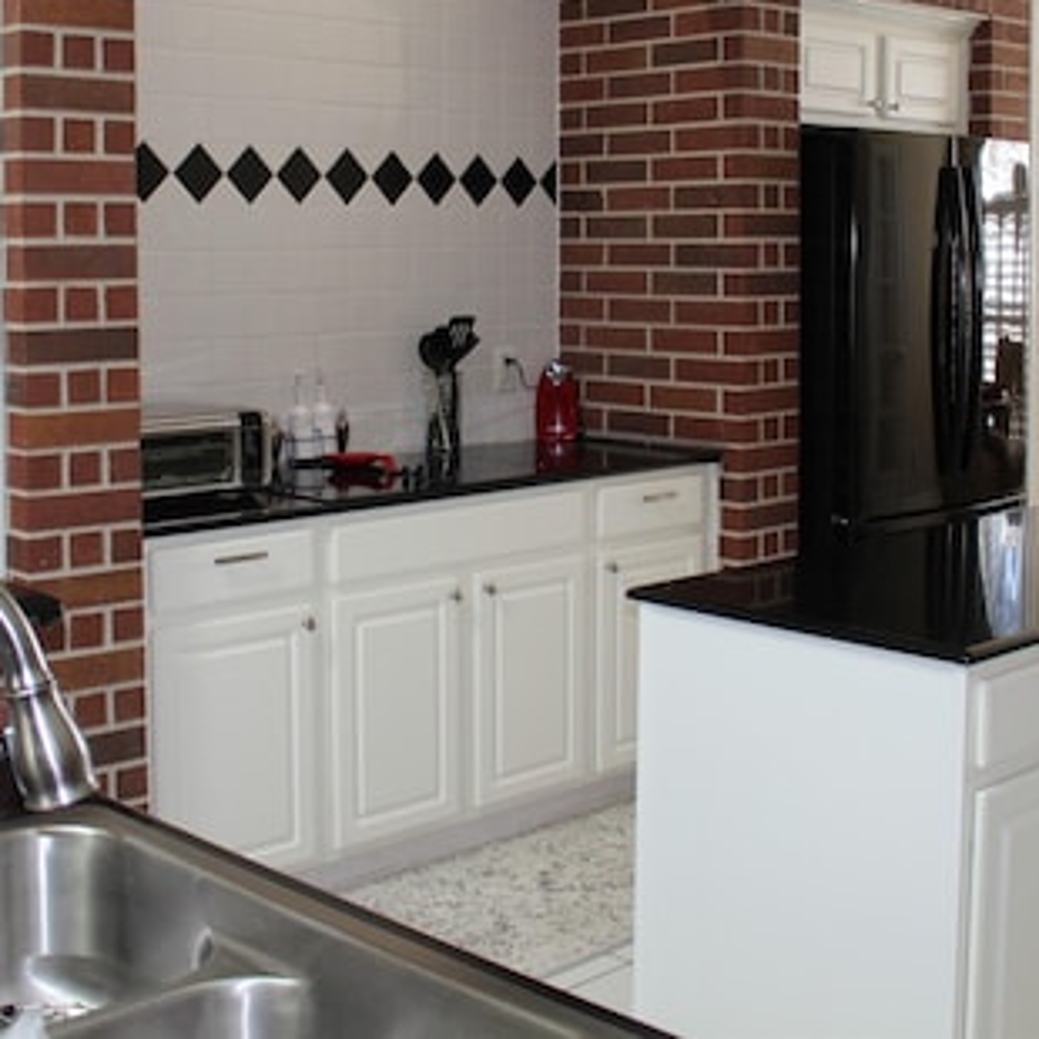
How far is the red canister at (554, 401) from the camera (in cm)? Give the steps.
Endpoints: (556, 358), (559, 456)
Physical span ≈ 26.3 cm
Span in pixels = √((559 − 556)² + (456 − 358)²) = 98 px
Focal length ≈ 1760 px
Depth = focal length × physical span ÷ span in pixels = 1760 × 26.3 ÷ 98 = 472.3 cm
